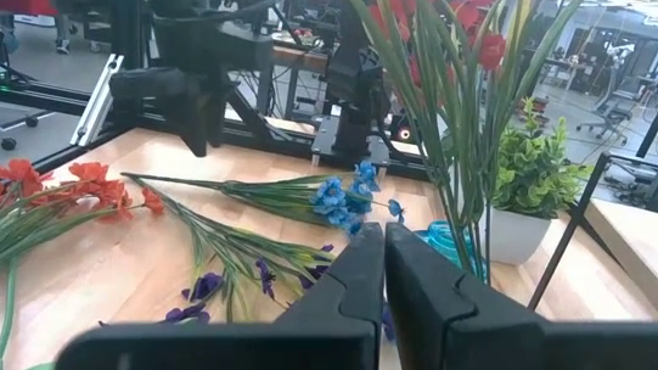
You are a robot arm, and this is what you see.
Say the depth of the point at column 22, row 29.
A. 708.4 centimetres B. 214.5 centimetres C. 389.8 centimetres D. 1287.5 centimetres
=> C. 389.8 centimetres
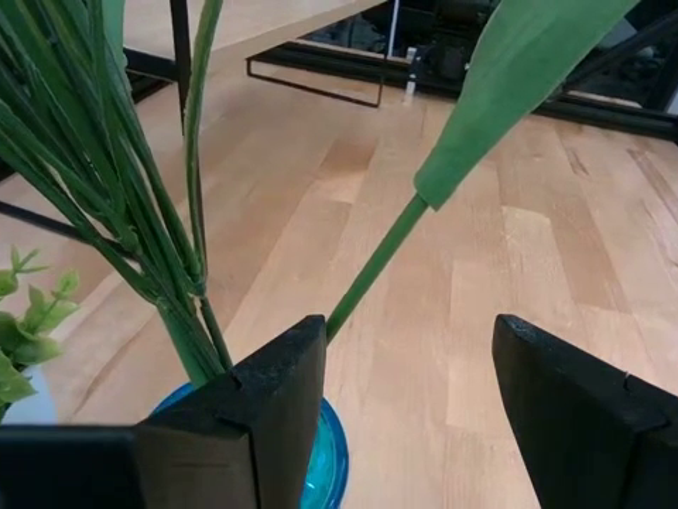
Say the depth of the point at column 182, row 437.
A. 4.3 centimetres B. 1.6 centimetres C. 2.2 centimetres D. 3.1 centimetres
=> A. 4.3 centimetres
